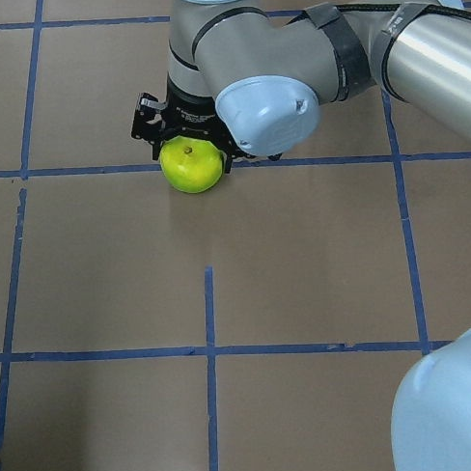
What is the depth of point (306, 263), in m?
0.827
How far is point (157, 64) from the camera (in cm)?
95.3
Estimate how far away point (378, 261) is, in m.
0.821
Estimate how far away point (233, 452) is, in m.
0.739
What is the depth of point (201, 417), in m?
0.757
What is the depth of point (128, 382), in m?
0.774
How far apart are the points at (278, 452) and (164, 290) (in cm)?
22.3
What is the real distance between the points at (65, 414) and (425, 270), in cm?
45.4
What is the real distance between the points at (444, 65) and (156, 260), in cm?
46.1
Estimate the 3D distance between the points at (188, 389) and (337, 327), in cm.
18.7
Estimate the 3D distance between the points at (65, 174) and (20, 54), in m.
0.208
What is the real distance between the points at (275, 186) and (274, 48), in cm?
34.0
